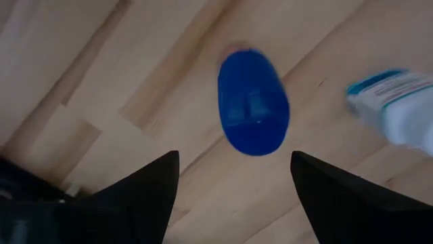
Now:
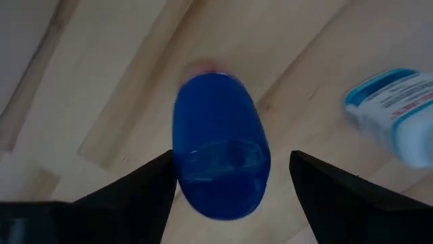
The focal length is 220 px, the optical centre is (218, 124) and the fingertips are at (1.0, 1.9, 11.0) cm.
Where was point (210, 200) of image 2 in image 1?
[245, 140]
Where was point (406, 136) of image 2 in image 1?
[391, 117]
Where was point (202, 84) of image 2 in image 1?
[240, 58]
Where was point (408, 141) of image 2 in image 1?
[392, 121]
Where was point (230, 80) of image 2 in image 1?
[261, 56]
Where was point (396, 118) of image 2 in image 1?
[385, 102]
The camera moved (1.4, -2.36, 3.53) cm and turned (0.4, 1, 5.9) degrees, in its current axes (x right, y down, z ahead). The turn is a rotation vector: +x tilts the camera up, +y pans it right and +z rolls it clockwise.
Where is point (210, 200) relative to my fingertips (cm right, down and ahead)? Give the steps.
In image 1: (245, 140)
Lens distortion: small
Corrected for the turn = (245, 140) rotated by (-0.4, -1, -5.9) degrees = (243, 139)
Shift in y = 139 − 200 = -61 px
Pixels from centre = 139 − 124 = 15 px
Depth = (focal length × move down − pixels from centre × move ahead) ÷ shift = (220 × (-2.36) − 15 × 3.53) ÷ (-61) = (-519.2 − 52.95) ÷ (-61) = -572.15 ÷ (-61) = 9.4 cm
Right of the camera = (x − centre x) × depth ÷ focal length = (210 − 218) × 9.4 ÷ 220 = -0.3 cm
Down from the camera = (y − centre y) × depth ÷ focal length = (200 − 124) × 9.4 ÷ 220 = 3.2 cm
Offset = (right, down, depth) − fingertips = (-0.3, 3.2, 9.4) − (1.0, 1.9, 11.0) = (-1.3, 1.3, -1.6) cm
Between the fingers? yes
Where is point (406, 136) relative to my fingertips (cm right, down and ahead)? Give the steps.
In image 1: (391, 117)
Lens distortion: small
Corrected for the turn = (391, 117) rotated by (-0.4, -1, -5.9) degrees = (383, 101)
Shift in y = 101 − 136 = -35 px
Pixels from centre = 101 − 124 = -23 px
Depth = (focal length × move down − pixels from centre × move ahead) ÷ shift = (220 × (-2.36) − (-23) × 3.53) ÷ (-35) = (-519.2 − (-81.19)) ÷ (-35) = -438.01 ÷ (-35) = 12.5 cm
Right of the camera ≈ 10.9 cm
Down from the camera ≈ 0.7 cm
Offset = (right, down, depth) − fingertips = (10.9, 0.7, 12.5) − (1.0, 1.9, 11.0) = (9.9, -1.2, 1.5) cm
Between the fingers? no
